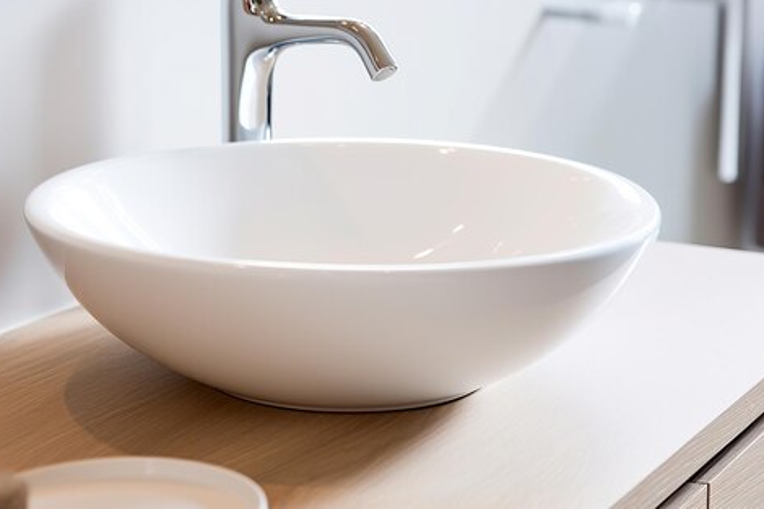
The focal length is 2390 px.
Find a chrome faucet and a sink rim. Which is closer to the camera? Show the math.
Chrome faucet: at (273, 36), depth ≈ 195.6 cm
Sink rim: at (355, 269), depth ≈ 160.3 cm
Comparison: 160.3 < 195.6
Closer: sink rim
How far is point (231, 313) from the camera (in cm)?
161.9
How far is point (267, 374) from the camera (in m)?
1.670
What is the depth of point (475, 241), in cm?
193.5
